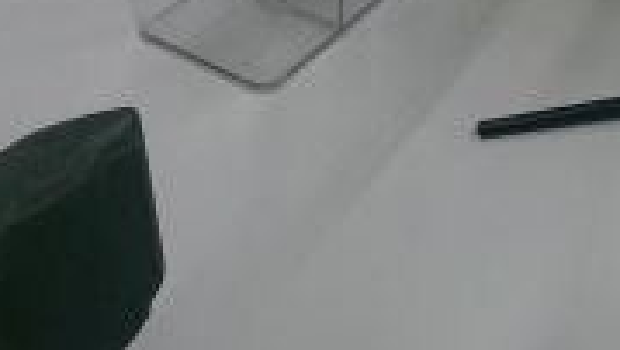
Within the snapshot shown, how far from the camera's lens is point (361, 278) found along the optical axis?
0.669 ft

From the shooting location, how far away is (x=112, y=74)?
0.871 ft

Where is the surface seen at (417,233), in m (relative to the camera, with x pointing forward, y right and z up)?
(0.213, 0.031, -0.017)

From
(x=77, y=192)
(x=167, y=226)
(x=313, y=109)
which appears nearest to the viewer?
(x=77, y=192)

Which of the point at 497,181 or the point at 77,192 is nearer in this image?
the point at 77,192

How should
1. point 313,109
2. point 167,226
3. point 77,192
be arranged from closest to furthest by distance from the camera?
point 77,192 < point 167,226 < point 313,109

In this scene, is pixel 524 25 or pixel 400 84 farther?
pixel 524 25

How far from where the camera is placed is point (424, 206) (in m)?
0.220

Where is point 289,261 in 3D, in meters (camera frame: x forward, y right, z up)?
(0.209, -0.005, -0.023)

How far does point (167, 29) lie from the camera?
266mm

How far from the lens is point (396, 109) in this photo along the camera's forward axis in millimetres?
250

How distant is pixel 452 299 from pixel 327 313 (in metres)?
0.033

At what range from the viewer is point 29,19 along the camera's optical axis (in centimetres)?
28.7

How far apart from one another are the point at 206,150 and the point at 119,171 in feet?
0.518

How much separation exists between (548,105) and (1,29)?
0.190 metres

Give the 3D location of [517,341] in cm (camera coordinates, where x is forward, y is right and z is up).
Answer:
(18.7, 5.3, -4.3)

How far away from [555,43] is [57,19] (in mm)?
180

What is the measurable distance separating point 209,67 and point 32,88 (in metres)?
0.054

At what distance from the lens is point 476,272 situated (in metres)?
0.203

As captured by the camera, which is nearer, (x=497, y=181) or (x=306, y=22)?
(x=497, y=181)

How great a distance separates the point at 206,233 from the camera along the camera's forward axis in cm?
21.7

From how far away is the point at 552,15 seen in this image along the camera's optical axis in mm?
285
